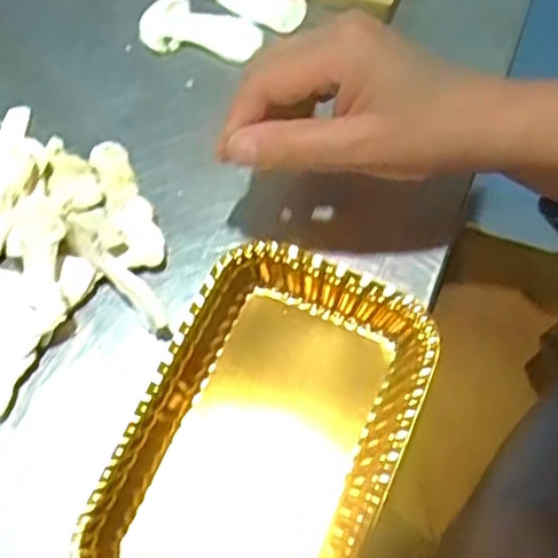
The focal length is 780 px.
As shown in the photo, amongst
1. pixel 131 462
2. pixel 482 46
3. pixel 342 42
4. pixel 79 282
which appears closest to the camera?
pixel 342 42

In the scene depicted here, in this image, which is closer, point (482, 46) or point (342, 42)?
point (342, 42)

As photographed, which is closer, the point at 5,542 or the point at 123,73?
the point at 5,542

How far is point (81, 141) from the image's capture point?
1.546 feet

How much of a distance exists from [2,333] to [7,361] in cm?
1.5

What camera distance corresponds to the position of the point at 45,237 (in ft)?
1.34

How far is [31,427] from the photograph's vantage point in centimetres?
40.5

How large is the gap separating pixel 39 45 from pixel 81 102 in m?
0.05

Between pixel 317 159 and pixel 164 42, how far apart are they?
18.6 cm

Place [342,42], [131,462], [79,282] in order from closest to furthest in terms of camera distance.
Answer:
1. [342,42]
2. [131,462]
3. [79,282]

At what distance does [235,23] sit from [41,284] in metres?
0.21

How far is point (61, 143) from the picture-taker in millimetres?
466

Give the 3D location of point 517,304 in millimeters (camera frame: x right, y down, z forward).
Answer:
(152, 16, 492)

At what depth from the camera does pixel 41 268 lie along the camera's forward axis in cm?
41.0

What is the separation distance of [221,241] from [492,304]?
181mm

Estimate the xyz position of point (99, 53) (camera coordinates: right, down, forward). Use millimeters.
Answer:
(-113, -142, 500)

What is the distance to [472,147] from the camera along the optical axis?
362 millimetres

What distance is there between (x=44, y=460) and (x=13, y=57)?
9.99 inches

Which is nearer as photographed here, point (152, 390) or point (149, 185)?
point (152, 390)

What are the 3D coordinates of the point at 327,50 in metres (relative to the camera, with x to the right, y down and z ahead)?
(0.021, -0.101, 0.347)

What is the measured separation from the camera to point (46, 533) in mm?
396

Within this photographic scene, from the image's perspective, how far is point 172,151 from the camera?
46.7 cm

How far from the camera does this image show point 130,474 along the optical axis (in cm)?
37.9
